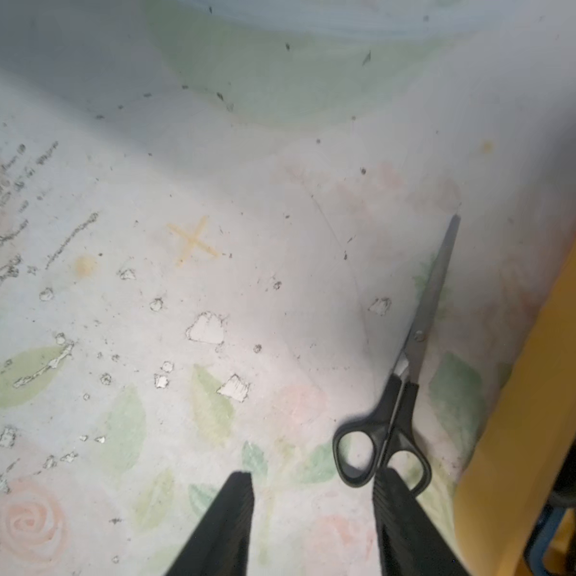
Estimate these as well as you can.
I need to center on the long scissors seen at [384, 425]. Shift left or right?
right
How much reach is still needed along the approach axis to get level with the long scissors seen at [384, 425] (mm)? Number only.
70
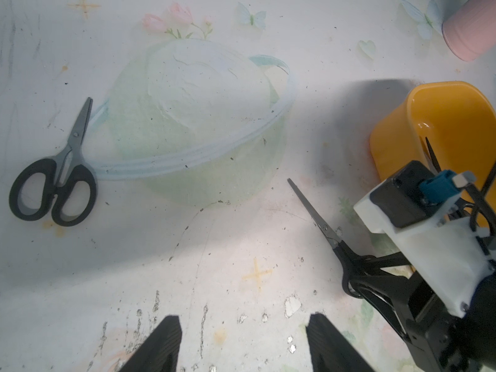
I need to center on the large black scissors seen at [49, 166]. Shift left or right?
left
How much reach is still needed along the approach axis to get level with the large black scissors seen at [49, 166] (mm)? Number only.
111
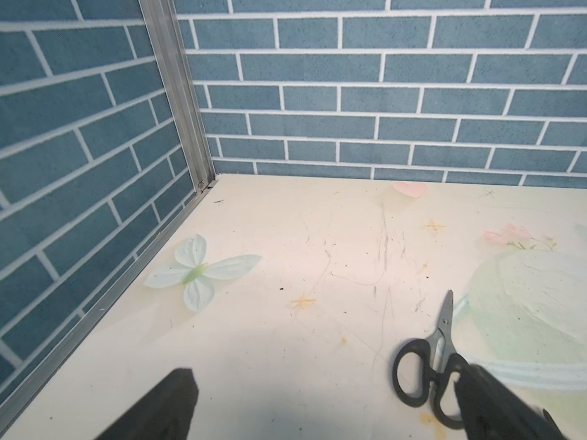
I need to center on the black scissors seen at [421, 347]. Shift left or right?
right
How much reach is still needed along the approach axis to get level with the black scissors seen at [421, 347] (mm)? Number only.
92
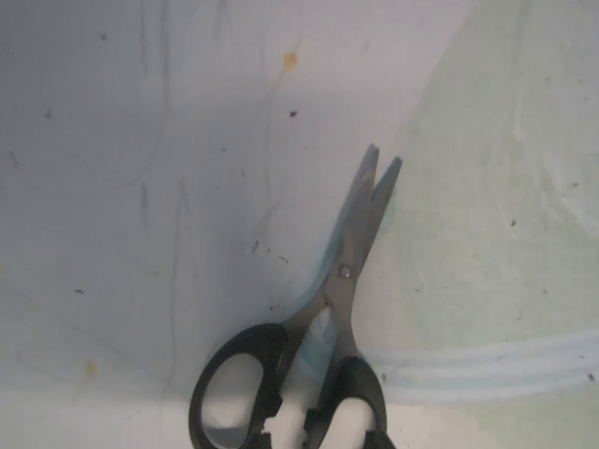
I need to center on the silver-bladed scissors. Shift left or right?
left
How much reach is still needed along the approach axis to get level with the silver-bladed scissors (mm)? Number only.
25
